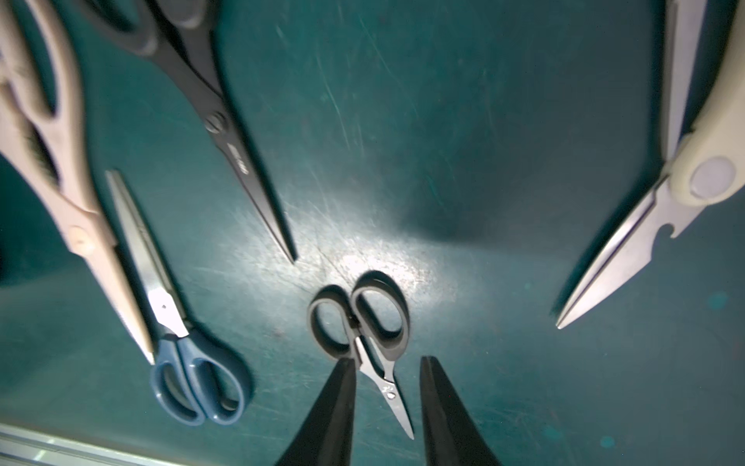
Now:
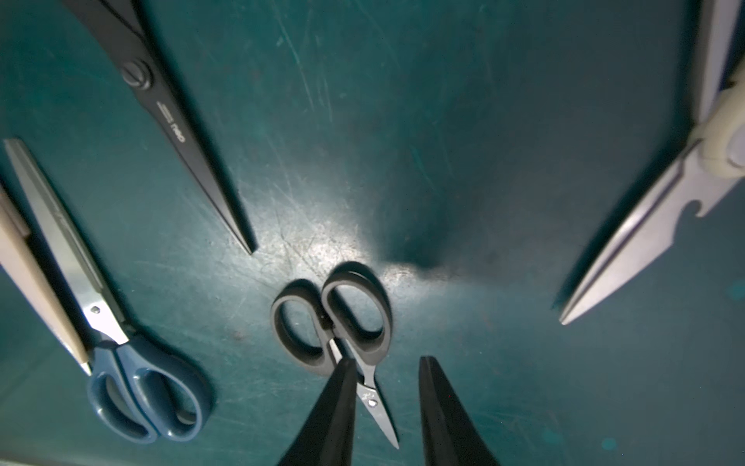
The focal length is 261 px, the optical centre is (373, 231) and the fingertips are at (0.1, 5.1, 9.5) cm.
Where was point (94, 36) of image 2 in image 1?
[185, 96]
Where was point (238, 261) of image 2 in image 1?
[281, 268]
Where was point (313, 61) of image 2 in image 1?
[350, 111]
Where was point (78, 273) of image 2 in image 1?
[152, 277]
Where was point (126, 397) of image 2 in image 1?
[182, 383]
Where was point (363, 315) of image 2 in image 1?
[384, 317]
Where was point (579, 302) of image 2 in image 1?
[572, 310]
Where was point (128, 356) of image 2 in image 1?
[187, 347]
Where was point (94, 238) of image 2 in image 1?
[166, 248]
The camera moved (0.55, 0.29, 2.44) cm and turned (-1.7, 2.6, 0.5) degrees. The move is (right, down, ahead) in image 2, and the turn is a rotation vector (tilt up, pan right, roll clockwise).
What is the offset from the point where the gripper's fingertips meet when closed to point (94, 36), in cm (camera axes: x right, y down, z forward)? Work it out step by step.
Match in image 1: (185, 96)
Lens distortion: small
Corrected for the turn = (185, 96) rotated by (1.7, -2.6, -0.5) degrees = (162, 83)
Parallax in x = 162 - 94 = 68 px
Pixels from centre = 162 - 373 = -211 px
Depth = (focal length * move right - pixels from centre * move ahead) / parallax = (261 * 0.55 - (-211) * 2.44) / 68 = (143.55 - (-514.84)) / 68 = 658.39 / 68 = 9.7 cm
Right of the camera ≈ -10.4 cm
Down from the camera ≈ -6.7 cm
From the fingertips = (right, down, depth) - fingertips = (-10.4, -6.7, 9.7) - (0.1, 5.1, 9.5) = (-10.5, -11.8, 0.2) cm
Between the fingers? no
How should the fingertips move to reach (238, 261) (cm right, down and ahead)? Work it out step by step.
Match in image 1: (281, 268)
Lens distortion: small
Corrected for the turn = (281, 268) rotated by (1.7, -2.6, -0.5) degrees = (268, 262)
Parallax in x = 268 - 238 = 30 px
Pixels from centre = 268 - 373 = -105 px
Depth = (focal length * move right - pixels from centre * move ahead) / parallax = (261 * 0.55 - (-105) * 2.44) / 30 = (143.55 - (-256.2)) / 30 = 399.75 / 30 = 13.3 cm
Right of the camera = (x - centre x) * depth / focal length = (238 - 373) * 13.3 / 261 = -6.9 cm
Down from the camera = (y - centre y) * depth / focal length = (261 - 231) * 13.3 / 261 = 1.5 cm
From the fingertips = (right, down, depth) - fingertips = (-6.9, 1.5, 13.3) - (0.1, 5.1, 9.5) = (-7.0, -3.6, 3.8) cm
Between the fingers? no
